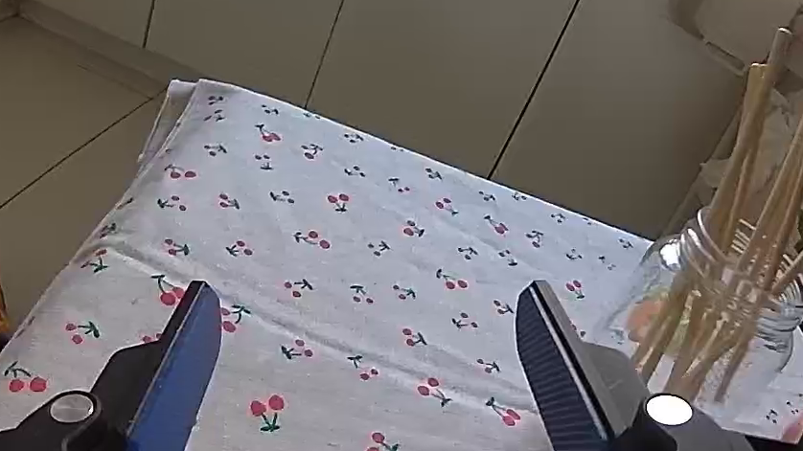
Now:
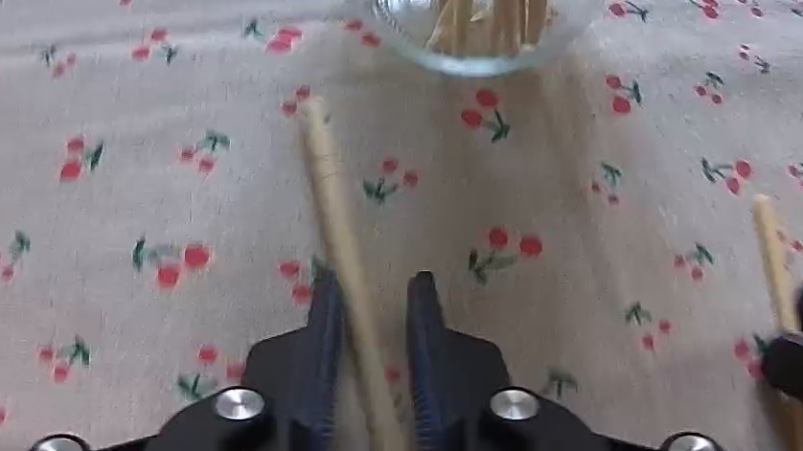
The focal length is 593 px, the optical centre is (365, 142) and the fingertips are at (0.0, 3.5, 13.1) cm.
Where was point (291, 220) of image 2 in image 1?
out of view
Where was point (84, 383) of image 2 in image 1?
out of view
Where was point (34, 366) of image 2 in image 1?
out of view
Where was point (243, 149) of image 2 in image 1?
out of view
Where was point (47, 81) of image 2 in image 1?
[356, 380]
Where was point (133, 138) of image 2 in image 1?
[419, 449]
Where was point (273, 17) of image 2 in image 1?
[504, 399]
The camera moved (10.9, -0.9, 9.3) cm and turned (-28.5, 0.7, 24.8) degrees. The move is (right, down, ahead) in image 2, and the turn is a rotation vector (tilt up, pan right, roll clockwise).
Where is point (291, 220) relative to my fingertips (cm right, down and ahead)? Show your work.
Same point in image 1: out of view, so can't triangulate
Estimated depth ≈ 14.3 cm
Right of the camera = (x - centre x) · depth / focal length = (291 - 365) · 14.3 / 593 = -1.8 cm
Down from the camera = (y - centre y) · depth / focal length = (220 - 142) · 14.3 / 593 = 1.9 cm
Offset = (right, down, depth) - fingertips = (-1.8, 1.9, 14.3) - (0.0, 3.5, 13.1) = (-1.8, -1.6, 1.2) cm
Between the fingers? no
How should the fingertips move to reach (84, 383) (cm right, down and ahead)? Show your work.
Same point in image 1: out of view, so can't triangulate
Estimated depth ≈ 11.5 cm
Right of the camera ≈ -6.3 cm
Down from the camera ≈ 5.5 cm
Offset = (right, down, depth) - fingertips = (-6.3, 5.5, 11.5) - (0.0, 3.5, 13.1) = (-6.3, 2.0, -1.6) cm
Between the fingers? no
